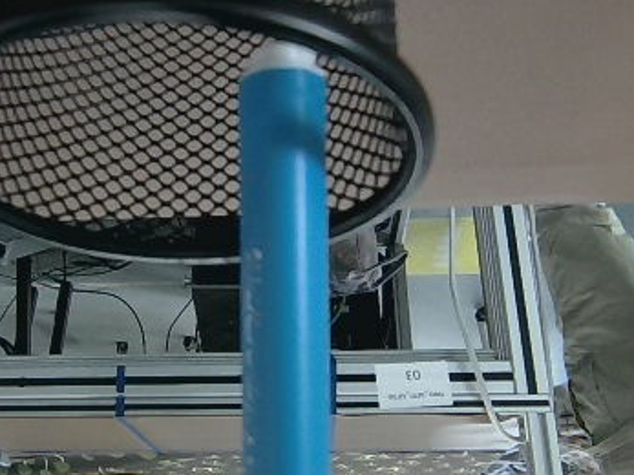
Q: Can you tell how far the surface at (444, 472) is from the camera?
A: 1326 millimeters
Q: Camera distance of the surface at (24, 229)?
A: 175 millimeters
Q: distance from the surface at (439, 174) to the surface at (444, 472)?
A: 1042 millimeters
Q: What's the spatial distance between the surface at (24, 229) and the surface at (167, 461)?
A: 1099 millimeters
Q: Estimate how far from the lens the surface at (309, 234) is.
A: 127 millimeters
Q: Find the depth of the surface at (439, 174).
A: 368 millimeters
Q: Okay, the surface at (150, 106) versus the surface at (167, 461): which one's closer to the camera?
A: The surface at (150, 106)
